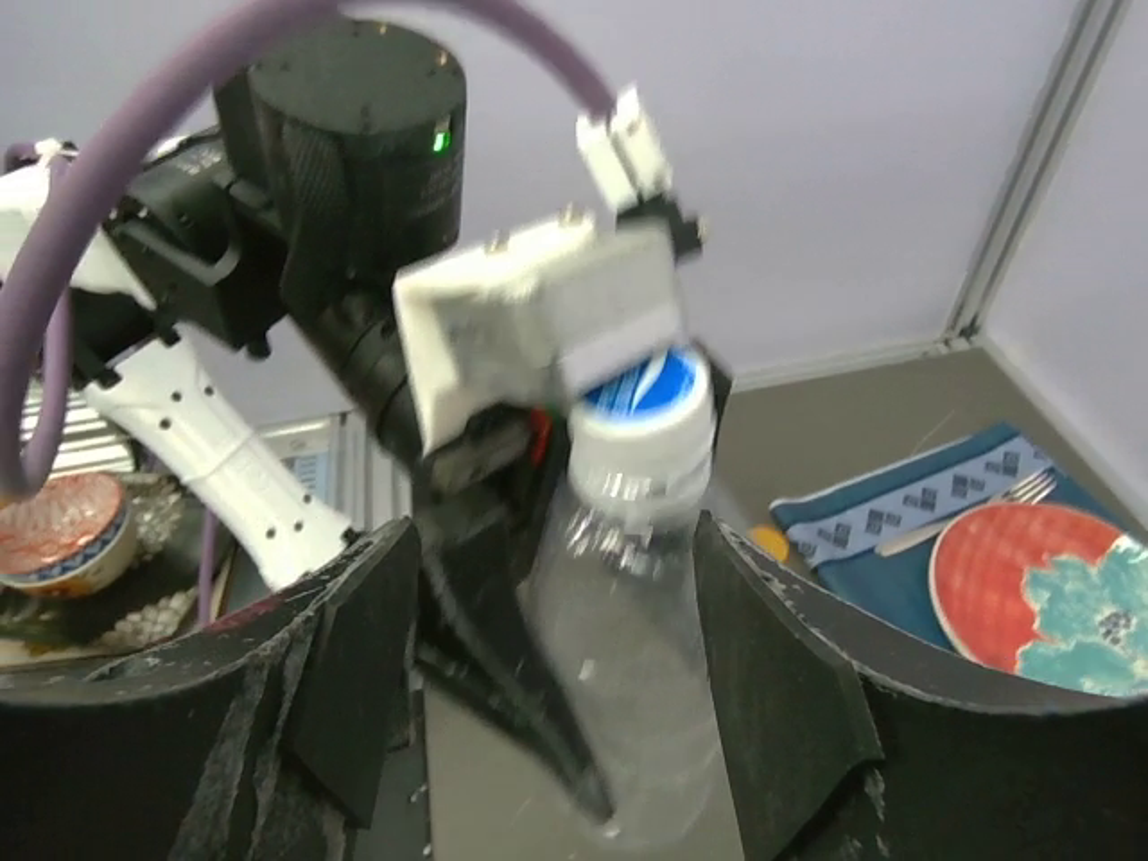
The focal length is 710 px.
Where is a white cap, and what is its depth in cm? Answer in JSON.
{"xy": [643, 426], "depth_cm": 13.5}
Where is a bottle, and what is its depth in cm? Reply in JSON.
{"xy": [612, 600], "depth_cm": 17.0}
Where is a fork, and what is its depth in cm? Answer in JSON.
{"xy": [1037, 485], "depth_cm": 70.7}
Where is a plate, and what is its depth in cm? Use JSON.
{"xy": [1037, 587], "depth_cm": 62.5}
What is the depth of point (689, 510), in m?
0.148
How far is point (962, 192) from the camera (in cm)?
77.9
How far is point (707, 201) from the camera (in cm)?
72.7
